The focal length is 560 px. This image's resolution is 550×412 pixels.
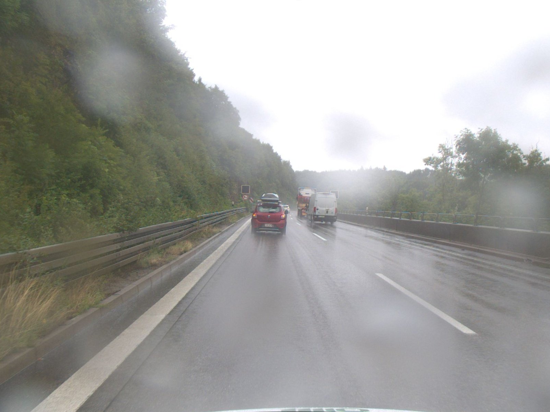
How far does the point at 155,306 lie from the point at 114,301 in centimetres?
65

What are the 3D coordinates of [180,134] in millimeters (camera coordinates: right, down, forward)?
(-7083, -5195, 42203)

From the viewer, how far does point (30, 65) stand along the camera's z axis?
19.4 meters

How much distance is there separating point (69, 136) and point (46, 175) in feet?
7.25

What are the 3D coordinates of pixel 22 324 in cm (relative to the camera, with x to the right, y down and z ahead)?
(-246, 110, 551)

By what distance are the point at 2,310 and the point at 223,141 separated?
227ft

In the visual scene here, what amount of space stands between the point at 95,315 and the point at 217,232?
58.3 ft

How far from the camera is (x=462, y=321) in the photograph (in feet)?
24.1

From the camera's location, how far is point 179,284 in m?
10.3

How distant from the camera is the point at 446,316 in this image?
7.73 m

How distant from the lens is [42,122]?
1501 centimetres

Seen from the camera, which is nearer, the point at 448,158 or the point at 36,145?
the point at 36,145

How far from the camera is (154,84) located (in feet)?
159

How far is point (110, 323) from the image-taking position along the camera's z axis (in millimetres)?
7249

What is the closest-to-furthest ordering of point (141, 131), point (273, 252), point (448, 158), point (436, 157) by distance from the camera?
point (273, 252), point (141, 131), point (448, 158), point (436, 157)

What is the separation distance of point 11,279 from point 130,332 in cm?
140

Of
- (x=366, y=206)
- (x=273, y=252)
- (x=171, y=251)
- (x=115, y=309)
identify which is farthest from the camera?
(x=366, y=206)

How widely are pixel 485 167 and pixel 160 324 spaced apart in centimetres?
2925

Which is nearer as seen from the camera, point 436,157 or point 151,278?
point 151,278

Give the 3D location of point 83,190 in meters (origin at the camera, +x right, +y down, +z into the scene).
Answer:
(-5.32, -0.41, 15.65)

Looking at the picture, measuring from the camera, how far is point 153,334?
6478 mm

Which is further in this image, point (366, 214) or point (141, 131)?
point (366, 214)

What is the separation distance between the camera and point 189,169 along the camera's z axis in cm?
3832
